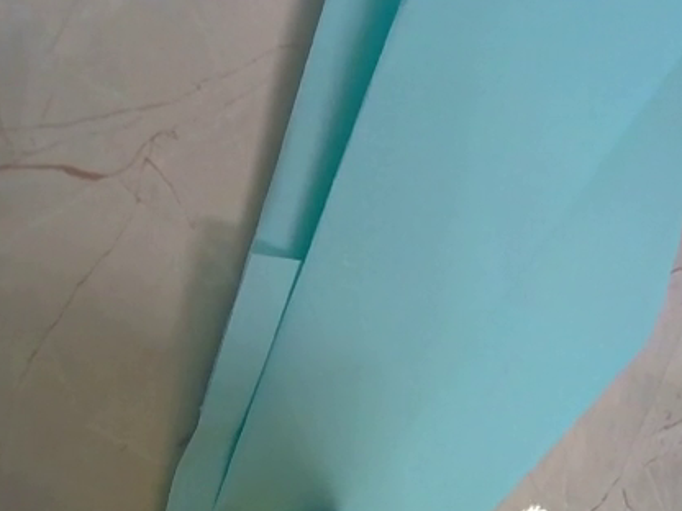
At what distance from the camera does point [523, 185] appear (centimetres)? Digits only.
9.9

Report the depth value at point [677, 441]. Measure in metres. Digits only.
0.153

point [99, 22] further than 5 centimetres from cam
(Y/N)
Y

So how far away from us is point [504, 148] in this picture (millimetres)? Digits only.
95

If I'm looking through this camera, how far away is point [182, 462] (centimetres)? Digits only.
7.5

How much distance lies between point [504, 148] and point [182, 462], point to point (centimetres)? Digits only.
6.2

